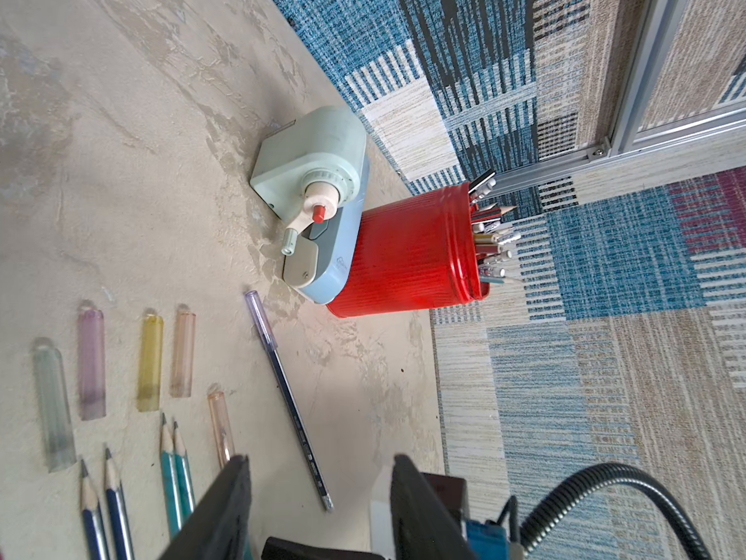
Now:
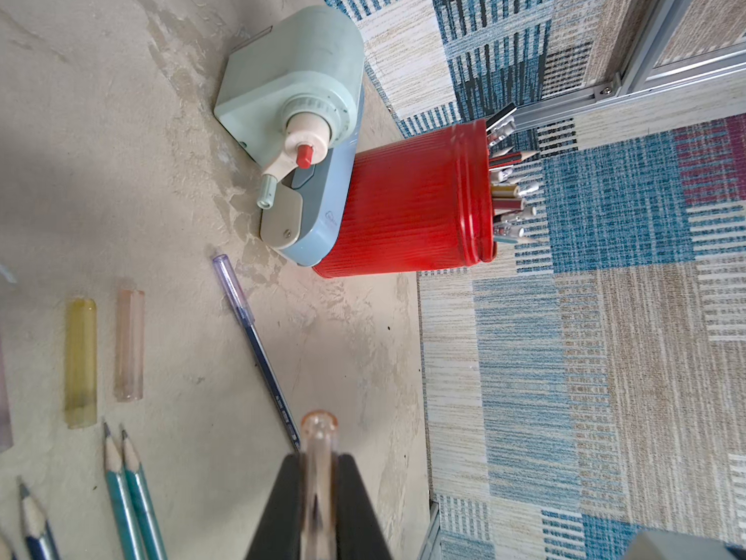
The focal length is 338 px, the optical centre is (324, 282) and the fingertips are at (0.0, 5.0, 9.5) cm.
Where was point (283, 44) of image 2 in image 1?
[303, 133]
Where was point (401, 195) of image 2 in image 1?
[400, 244]
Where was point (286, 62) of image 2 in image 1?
[305, 146]
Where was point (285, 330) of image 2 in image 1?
[303, 360]
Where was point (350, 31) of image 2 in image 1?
[354, 122]
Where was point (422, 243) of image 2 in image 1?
[420, 283]
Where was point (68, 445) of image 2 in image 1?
[137, 426]
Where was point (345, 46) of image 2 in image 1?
[349, 133]
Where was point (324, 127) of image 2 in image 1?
[334, 192]
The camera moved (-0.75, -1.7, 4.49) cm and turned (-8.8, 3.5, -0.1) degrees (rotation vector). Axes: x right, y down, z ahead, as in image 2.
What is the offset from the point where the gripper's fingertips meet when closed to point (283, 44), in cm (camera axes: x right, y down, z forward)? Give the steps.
In image 1: (303, 133)
Lens distortion: small
With the camera's turn undone = (303, 133) rotated by (8.8, -3.5, 0.1) degrees = (280, 65)
Parallax in y = 65 - 44 = 21 px
Pixels from centre = 65 - 282 = -217 px
Depth = (focal length · move down - pixels from centre · move ahead) / parallax = (338 · (-1.7) - (-217) · 4.49) / 21 = (-574.6 - (-974.33)) / 21 = 399.73 / 21 = 19.0 cm
Right of the camera ≈ -2.3 cm
Down from the camera ≈ -12.6 cm
Offset = (right, down, depth) - fingertips = (-2.3, -12.6, 19.0) - (0.0, 5.0, 9.5) = (-2.3, -17.6, 9.5) cm
Would the fingertips close on that exact spot? no
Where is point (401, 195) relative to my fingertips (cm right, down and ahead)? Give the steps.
In image 1: (400, 244)
Lens distortion: small
With the camera's turn undone = (400, 244) rotated by (8.8, -3.5, 0.1) degrees = (381, 191)
Parallax in x = 381 - 401 = -20 px
Pixels from centre = 381 - 324 = 57 px
Depth = (focal length · move right - pixels from centre · move ahead) / parallax = (338 · (-0.75) - 57 · 4.49) / (-20) = (-253.5 - 255.93) / (-20) = -509.43 / (-20) = 25.5 cm
Right of the camera ≈ 5.8 cm
Down from the camera ≈ -6.1 cm
Offset = (right, down, depth) - fingertips = (5.8, -6.1, 25.5) - (0.0, 5.0, 9.5) = (5.8, -11.1, 16.0) cm
Would the fingertips close on that exact spot? no
